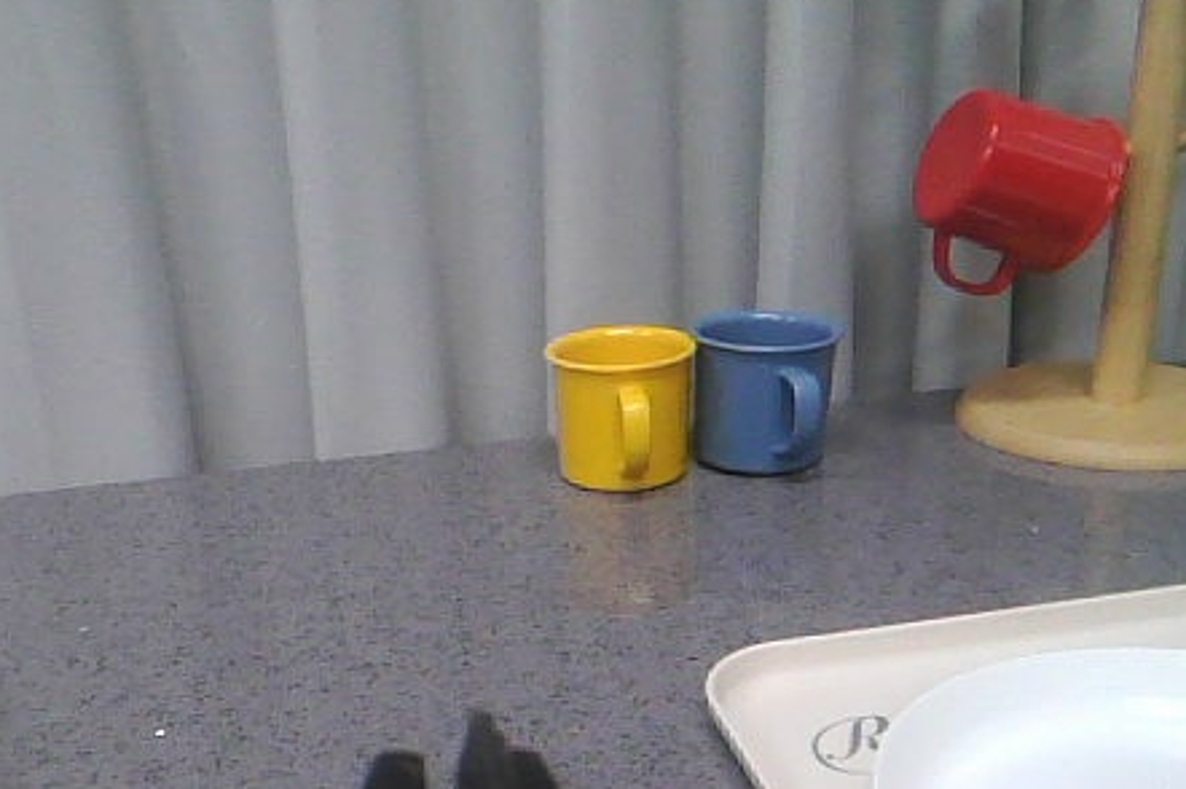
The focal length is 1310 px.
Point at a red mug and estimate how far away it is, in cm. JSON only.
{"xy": [1018, 175], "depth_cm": 61.5}
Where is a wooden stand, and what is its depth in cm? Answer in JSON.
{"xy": [1120, 414], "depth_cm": 69.3}
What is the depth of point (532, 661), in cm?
51.6
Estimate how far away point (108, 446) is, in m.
0.729
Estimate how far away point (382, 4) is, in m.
0.665
